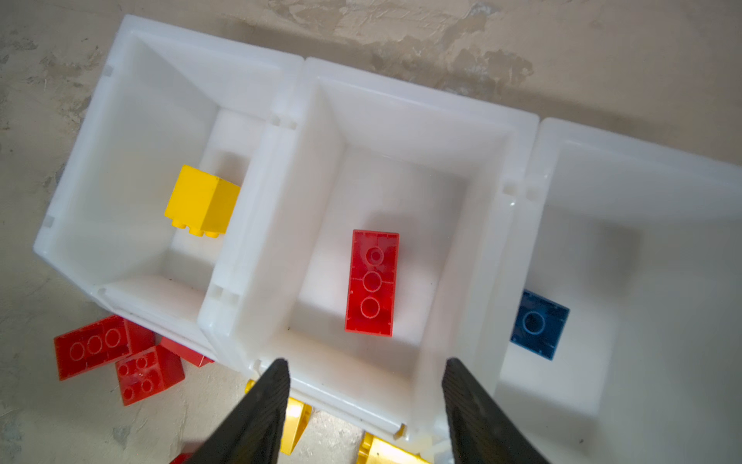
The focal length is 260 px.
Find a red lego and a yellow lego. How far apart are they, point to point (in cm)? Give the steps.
Red lego: at (369, 313), depth ≈ 17.4 cm
Yellow lego: at (205, 197), depth ≈ 19.0 cm
Offset across the image ≈ 14.1 cm
Depth offset = 19.0 - 17.4 = 1.6 cm
Straight-line distance = √(offset across the image² + depth offset²) = √(14.1² + 1.6²) = 14.2 cm
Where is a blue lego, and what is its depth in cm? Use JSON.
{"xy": [542, 316], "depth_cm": 16.2}
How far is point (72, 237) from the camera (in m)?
0.156
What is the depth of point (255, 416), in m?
0.069
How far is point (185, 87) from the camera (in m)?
0.196
